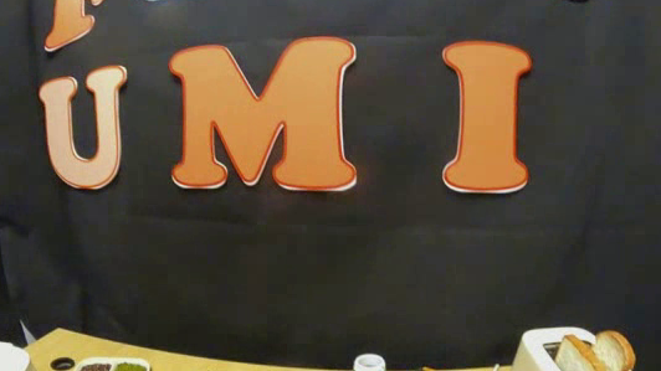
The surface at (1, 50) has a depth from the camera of 809 millimeters.
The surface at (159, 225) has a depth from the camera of 792 millimeters.
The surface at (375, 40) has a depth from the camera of 669 millimeters.
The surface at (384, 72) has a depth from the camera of 675 millimeters.
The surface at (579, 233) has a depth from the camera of 652 millimeters.
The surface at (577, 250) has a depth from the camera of 657 millimeters.
